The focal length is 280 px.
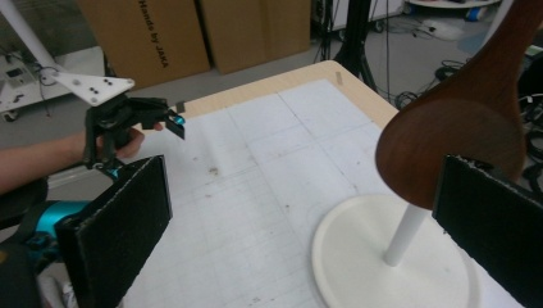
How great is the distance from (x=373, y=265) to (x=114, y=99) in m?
0.420

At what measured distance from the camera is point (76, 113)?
1791mm

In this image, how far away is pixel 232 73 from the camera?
1970 millimetres

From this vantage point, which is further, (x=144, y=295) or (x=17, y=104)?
(x=17, y=104)

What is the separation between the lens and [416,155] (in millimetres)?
175

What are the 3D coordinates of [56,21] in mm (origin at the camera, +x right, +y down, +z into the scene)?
(-2036, -1256, 2626)

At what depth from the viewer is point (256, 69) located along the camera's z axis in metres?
1.986

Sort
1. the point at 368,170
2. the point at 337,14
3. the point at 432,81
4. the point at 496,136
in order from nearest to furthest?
the point at 496,136 < the point at 368,170 < the point at 432,81 < the point at 337,14

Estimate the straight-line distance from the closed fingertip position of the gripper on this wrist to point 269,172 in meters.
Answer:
0.388

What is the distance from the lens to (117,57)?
1717 millimetres

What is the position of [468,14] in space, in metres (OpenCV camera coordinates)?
(1.544, -1.087, 2.166)

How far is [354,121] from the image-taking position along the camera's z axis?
576 mm

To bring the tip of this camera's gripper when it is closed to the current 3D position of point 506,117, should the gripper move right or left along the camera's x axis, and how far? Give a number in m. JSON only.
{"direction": "right", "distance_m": 0.114}

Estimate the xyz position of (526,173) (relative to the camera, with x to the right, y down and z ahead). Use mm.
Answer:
(1037, 83, 1121)

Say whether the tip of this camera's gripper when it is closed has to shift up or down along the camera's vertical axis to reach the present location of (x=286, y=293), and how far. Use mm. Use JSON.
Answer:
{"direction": "down", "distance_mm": 172}

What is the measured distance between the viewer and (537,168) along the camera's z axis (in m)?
1.101

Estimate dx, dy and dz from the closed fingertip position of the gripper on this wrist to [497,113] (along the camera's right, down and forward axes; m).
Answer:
(0.109, -0.027, 0.032)

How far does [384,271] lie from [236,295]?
193 millimetres

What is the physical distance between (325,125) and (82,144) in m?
0.437

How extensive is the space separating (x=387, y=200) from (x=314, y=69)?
0.448 meters

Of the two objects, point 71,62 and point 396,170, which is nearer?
point 396,170

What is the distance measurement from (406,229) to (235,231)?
0.239 metres

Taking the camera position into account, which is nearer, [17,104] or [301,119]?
[301,119]

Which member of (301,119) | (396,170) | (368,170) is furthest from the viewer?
(301,119)

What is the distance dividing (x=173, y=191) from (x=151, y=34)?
1.566 meters

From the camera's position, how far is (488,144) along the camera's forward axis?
15.5 centimetres

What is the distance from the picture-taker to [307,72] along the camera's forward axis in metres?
0.747
